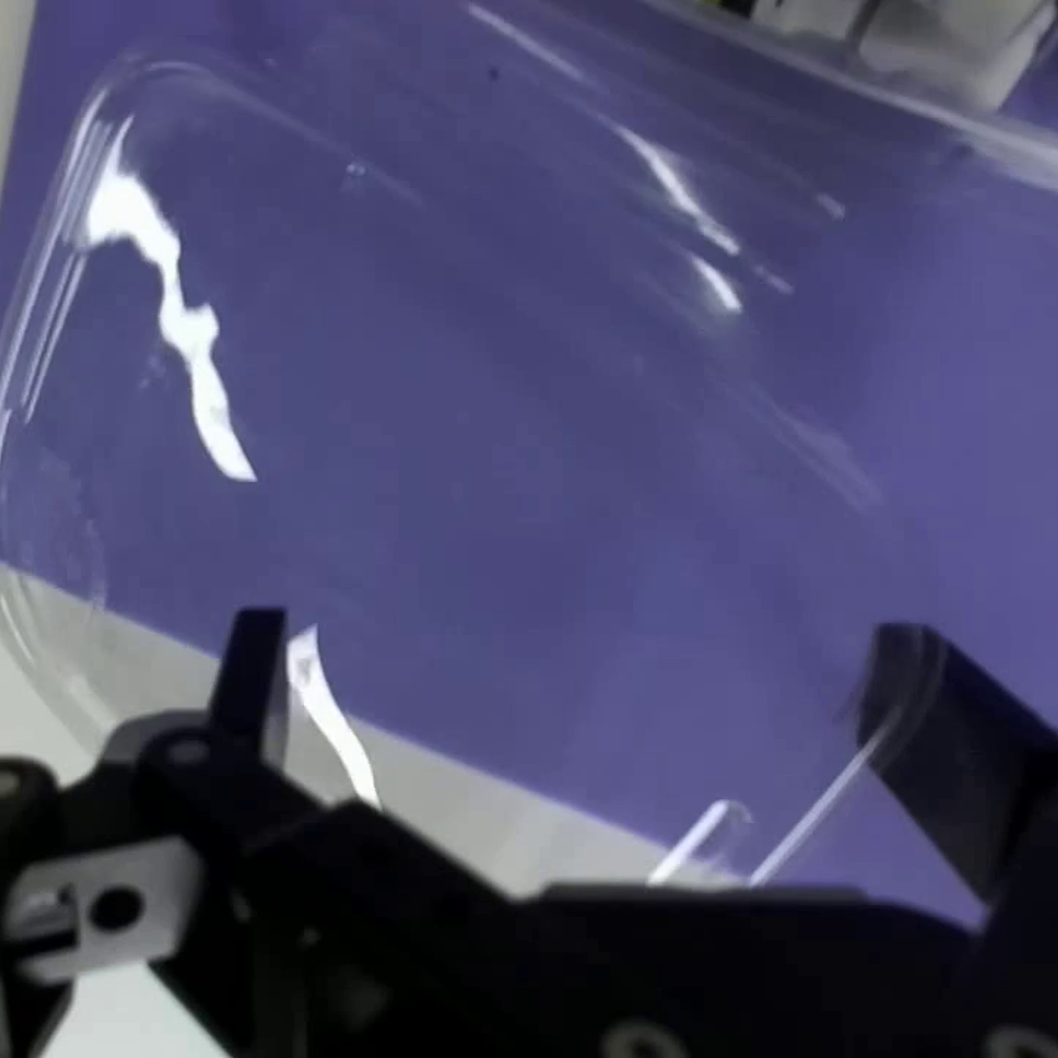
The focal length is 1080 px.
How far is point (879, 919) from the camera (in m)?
0.09
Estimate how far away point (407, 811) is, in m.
0.22
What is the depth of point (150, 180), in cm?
22.7
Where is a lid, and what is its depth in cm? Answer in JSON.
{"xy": [384, 406], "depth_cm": 21.4}
